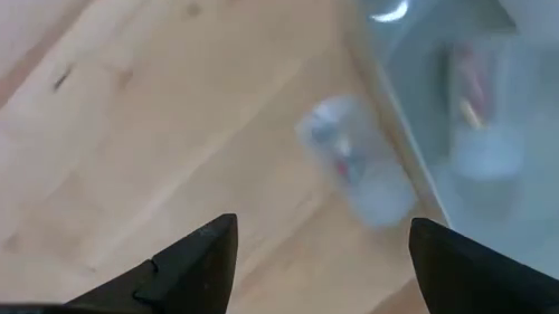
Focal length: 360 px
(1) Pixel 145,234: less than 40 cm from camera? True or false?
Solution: True.
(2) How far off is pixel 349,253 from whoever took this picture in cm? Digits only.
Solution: 20.7
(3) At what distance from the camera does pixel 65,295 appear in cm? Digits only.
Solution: 22.8
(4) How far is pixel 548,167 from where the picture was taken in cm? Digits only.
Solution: 19.0
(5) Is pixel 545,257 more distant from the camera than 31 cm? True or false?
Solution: False.
